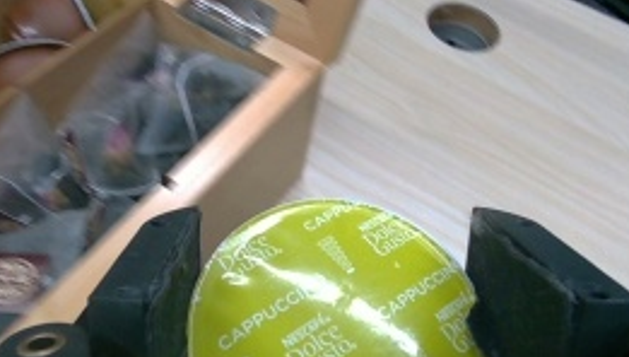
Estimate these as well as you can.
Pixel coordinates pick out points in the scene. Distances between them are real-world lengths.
[request] how far away is the spot at (x=131, y=121) from the spot at (x=191, y=61)
[reply] about 3cm
[request] The spot at (x=321, y=295) — depth?
[reply] about 8cm
[request] The spot at (x=492, y=242) or the spot at (x=594, y=90): which one is farther away from the camera?
[reply] the spot at (x=594, y=90)
[request] Estimate the true distance between the spot at (x=321, y=295) and the spot at (x=550, y=273).
[reply] about 3cm
[request] camera to the spot at (x=422, y=179) distance pls
[reply] about 28cm
[request] Need the farther of the spot at (x=550, y=273) and the spot at (x=191, y=61) from the camera.
[reply] the spot at (x=191, y=61)
[request] Not the pixel distance, the real one: how far is the spot at (x=422, y=179) from the spot at (x=594, y=90)?
[reply] about 15cm
